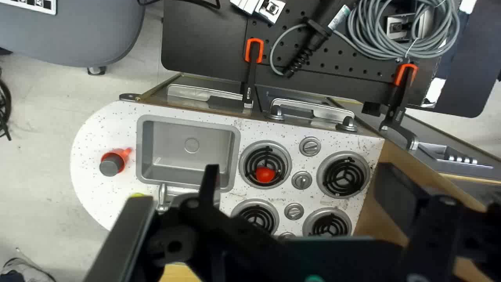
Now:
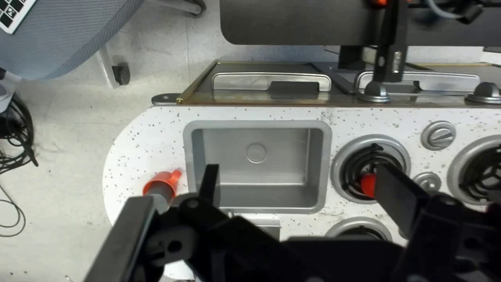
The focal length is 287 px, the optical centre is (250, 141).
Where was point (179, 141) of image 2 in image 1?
[133, 128]
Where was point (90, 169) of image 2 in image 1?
[57, 149]
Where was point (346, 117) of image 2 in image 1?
[251, 126]
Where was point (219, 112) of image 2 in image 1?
[164, 110]
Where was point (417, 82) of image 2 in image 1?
[312, 110]
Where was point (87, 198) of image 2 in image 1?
[50, 176]
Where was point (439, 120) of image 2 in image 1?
[310, 136]
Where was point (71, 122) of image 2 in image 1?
[47, 106]
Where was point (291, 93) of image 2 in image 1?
[222, 105]
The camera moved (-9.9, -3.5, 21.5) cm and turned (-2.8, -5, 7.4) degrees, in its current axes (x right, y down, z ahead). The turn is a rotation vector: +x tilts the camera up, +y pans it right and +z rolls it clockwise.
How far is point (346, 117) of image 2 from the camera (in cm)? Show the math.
Match in image 1: (251, 126)
Lens distortion: small
With the camera's turn undone = (251, 126) rotated by (2.8, 5, -7.4) degrees = (273, 110)
Disparity in x = 273 - 346 = -73 px
Pixels from centre = 273 - 250 = 23 px
Depth = (focal length * move right - pixels from centre * move ahead) / disparity = (287 * (-9.9) - 23 * 21.5) / (-73) = (-2841.3 - 494.5) / (-73) = -3335.8 / (-73) = 45.7 cm
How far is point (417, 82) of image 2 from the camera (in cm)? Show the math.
Match in image 1: (312, 110)
Lens distortion: small
With the camera's turn undone = (312, 110) rotated by (2.8, 5, -7.4) degrees = (334, 85)
Disparity in x = 334 - 417 = -83 px
Pixels from centre = 334 - 250 = 84 px
Depth = (focal length * move right - pixels from centre * move ahead) / disparity = (287 * (-9.9) - 84 * 21.5) / (-83) = (-2841.3 - 1806) / (-83) = -4647.3 / (-83) = 56.0 cm
